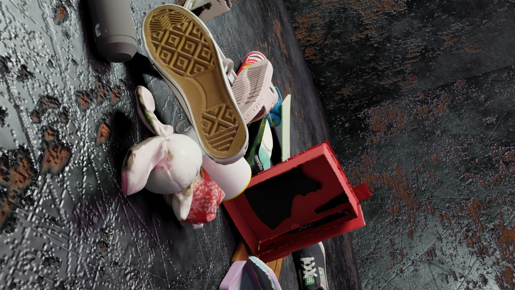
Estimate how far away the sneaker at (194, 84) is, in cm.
50.8
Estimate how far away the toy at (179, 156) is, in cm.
44.9
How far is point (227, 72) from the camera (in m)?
0.735
